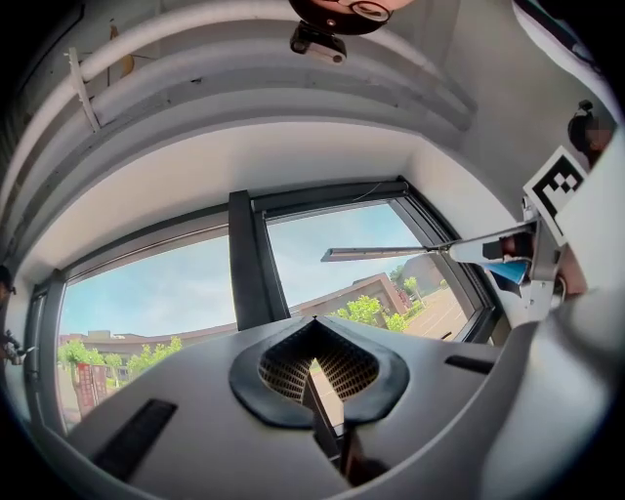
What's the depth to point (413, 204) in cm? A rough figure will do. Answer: The camera sees point (413, 204) at a depth of 68 centimetres.
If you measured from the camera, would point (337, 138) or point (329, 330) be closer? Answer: Of point (337, 138) and point (329, 330), the one in front from the camera's view is point (329, 330).
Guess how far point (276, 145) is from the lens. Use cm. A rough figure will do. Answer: The estimated depth of point (276, 145) from the camera is 44 centimetres.
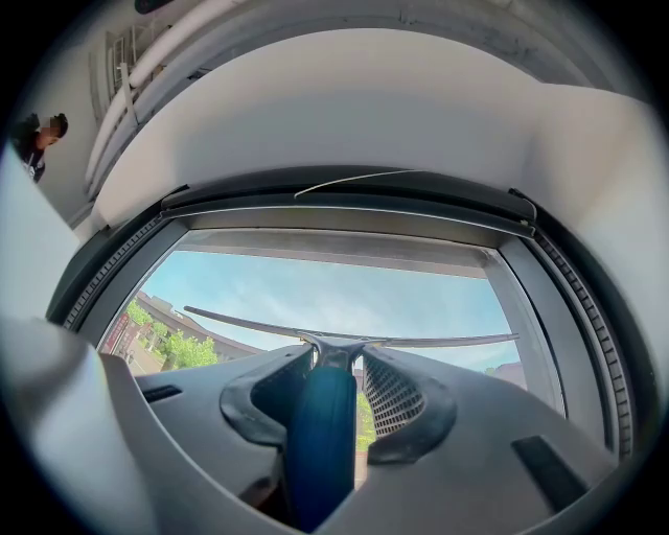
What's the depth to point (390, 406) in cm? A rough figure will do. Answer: The camera sees point (390, 406) at a depth of 7 centimetres.
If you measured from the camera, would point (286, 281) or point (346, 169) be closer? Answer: Of point (286, 281) and point (346, 169), the one in front from the camera's view is point (346, 169).
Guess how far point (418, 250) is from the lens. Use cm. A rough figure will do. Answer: The estimated depth of point (418, 250) from the camera is 29 centimetres.
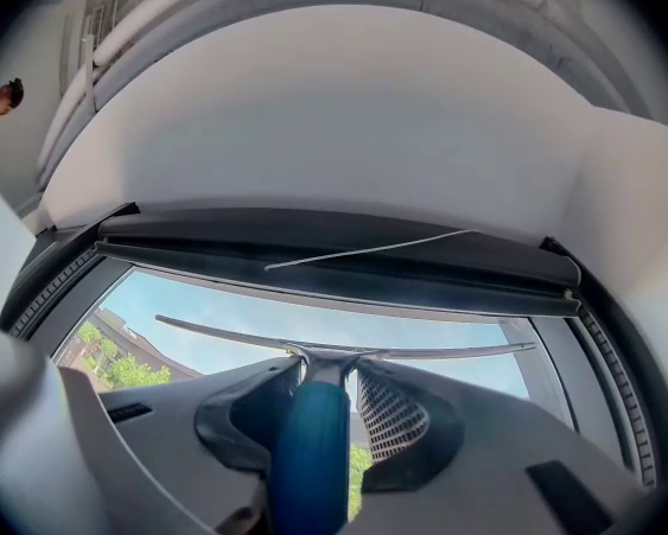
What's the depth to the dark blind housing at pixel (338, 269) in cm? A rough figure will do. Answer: The camera sees the dark blind housing at pixel (338, 269) at a depth of 14 centimetres.
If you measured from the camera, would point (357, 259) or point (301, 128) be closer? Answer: Of point (357, 259) and point (301, 128), the one in front from the camera's view is point (357, 259).
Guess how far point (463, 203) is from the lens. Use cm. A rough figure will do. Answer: The estimated depth of point (463, 203) from the camera is 20 centimetres.
